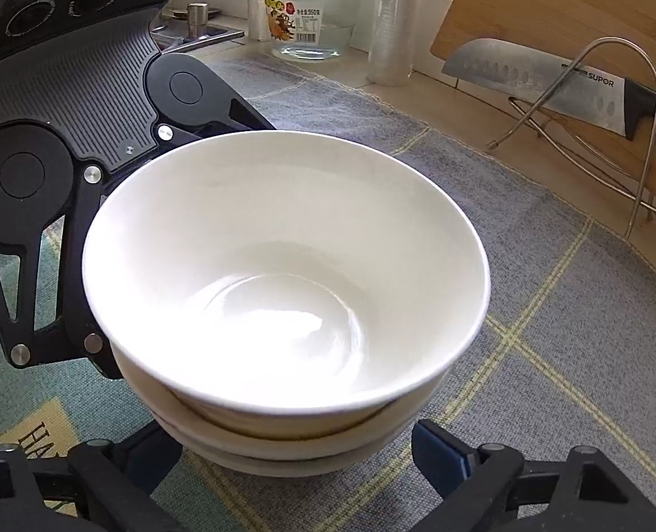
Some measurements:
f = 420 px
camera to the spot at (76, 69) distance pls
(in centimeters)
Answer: About 13.3 cm
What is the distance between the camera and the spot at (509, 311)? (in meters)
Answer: About 0.222 m
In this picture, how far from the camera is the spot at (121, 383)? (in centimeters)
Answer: About 17.3 cm
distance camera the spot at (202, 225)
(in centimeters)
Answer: About 13.2 cm
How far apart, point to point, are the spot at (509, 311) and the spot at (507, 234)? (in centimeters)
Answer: About 6.6 cm
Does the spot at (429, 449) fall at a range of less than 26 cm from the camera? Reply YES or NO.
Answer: YES
